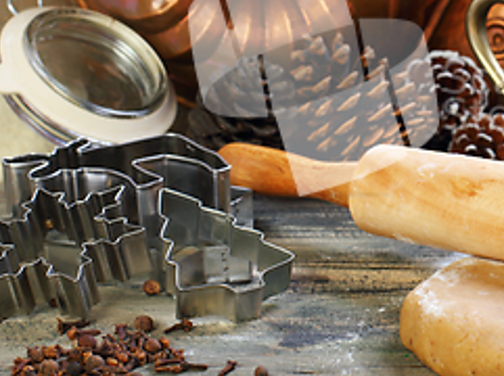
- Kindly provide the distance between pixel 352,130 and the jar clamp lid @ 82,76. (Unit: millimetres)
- 164mm
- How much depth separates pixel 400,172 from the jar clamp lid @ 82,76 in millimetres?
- 141mm
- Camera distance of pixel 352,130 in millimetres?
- 686mm
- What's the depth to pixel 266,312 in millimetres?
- 565mm
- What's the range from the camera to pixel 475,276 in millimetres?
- 556mm
